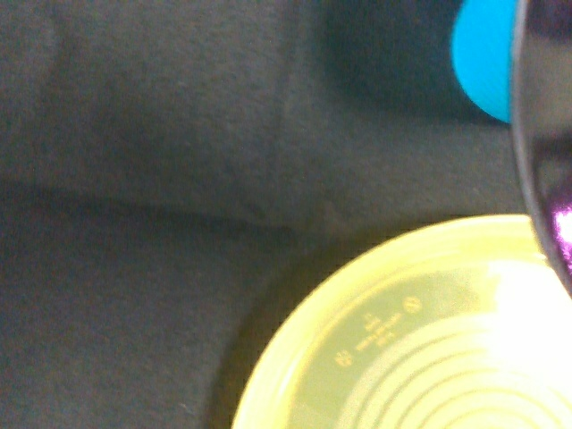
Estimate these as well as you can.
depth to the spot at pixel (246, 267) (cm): 20.1
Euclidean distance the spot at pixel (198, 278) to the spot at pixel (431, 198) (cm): 9.0
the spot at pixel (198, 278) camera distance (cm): 20.1
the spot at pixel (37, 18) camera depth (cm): 20.2
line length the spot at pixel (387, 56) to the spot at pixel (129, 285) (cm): 12.7
